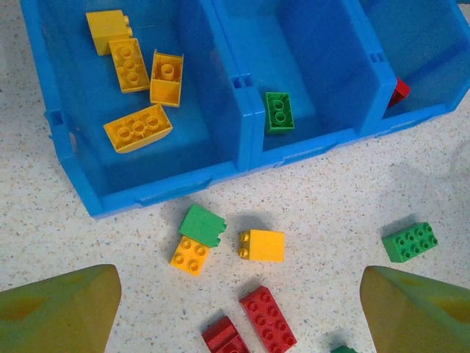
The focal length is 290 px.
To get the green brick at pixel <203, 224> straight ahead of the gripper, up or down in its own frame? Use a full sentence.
In the tool frame, pointing straight at the green brick at pixel <203, 224> requires the gripper to move down.
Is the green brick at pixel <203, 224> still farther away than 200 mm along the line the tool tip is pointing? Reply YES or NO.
NO
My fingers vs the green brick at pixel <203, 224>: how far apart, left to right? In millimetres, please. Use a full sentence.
To be in line with the green brick at pixel <203, 224>, the fingertips should slide 37 mm to the left.
